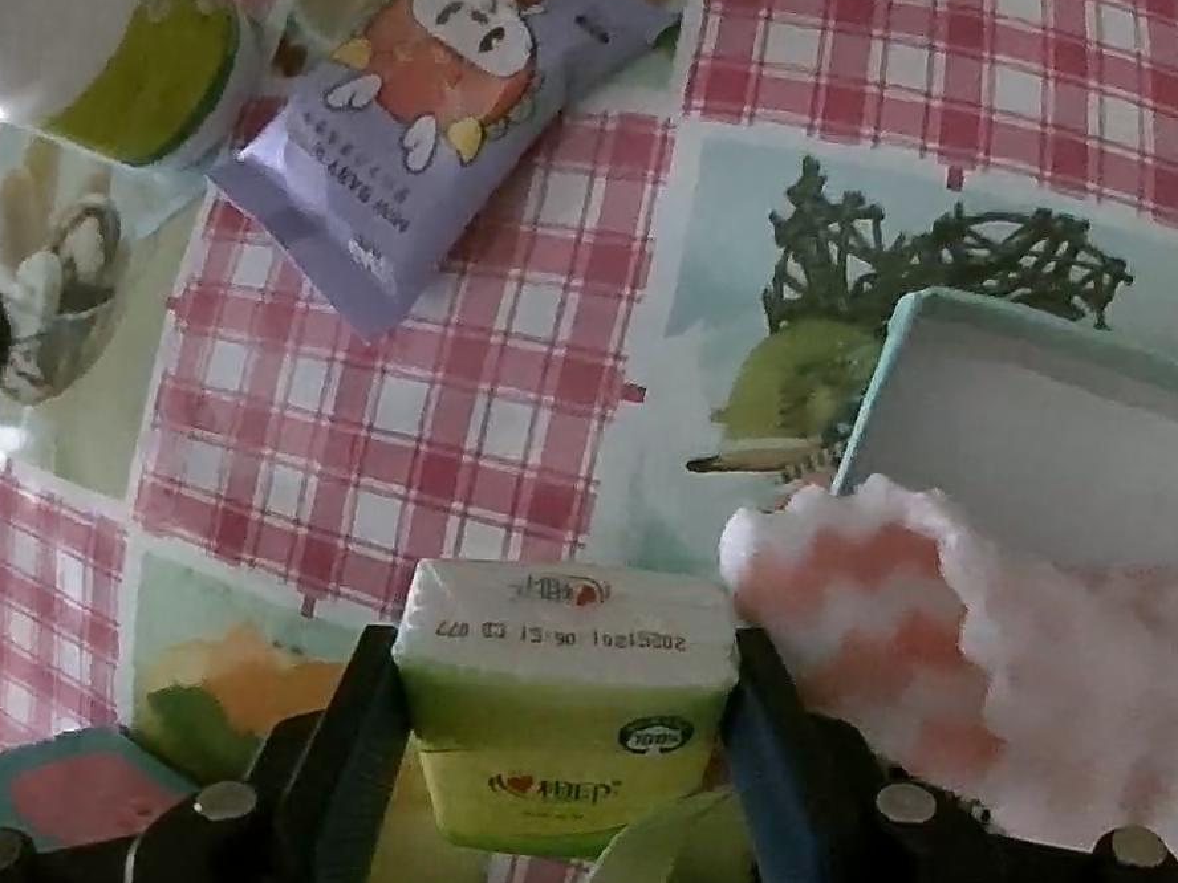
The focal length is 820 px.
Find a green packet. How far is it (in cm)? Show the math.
Pixel: (567, 691)
Endpoints: (408, 703), (719, 717)
Size in the image = sqrt((719 - 408)^2 + (717 - 703)^2) = 311 px
Physical size: about 4.2 cm
Distance = focal length * physical size / size in the image = 820 * 4.2 / 311 = 11.1 cm
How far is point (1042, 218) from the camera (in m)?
0.14
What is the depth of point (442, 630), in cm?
10.6
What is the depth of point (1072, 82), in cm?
14.3
